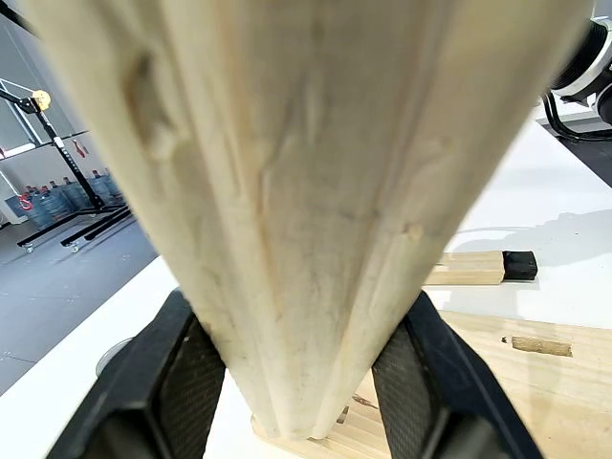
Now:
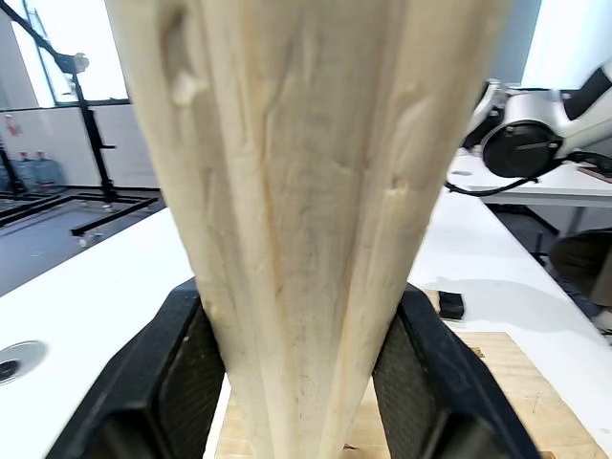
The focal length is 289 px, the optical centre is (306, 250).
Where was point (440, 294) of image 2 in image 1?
[505, 254]
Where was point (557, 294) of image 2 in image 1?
out of view
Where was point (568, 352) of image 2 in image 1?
out of view
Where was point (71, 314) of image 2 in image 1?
hidden
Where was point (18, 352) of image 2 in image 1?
hidden
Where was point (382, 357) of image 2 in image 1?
on the gripper
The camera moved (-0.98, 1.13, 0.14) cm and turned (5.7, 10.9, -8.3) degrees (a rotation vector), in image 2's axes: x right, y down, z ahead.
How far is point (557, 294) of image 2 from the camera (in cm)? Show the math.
Match in image 1: out of view, so can't triangulate
Depth ~ 35.0 cm
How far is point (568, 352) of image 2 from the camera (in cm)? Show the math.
Match in image 1: out of view, so can't triangulate
Depth ~ 27.0 cm
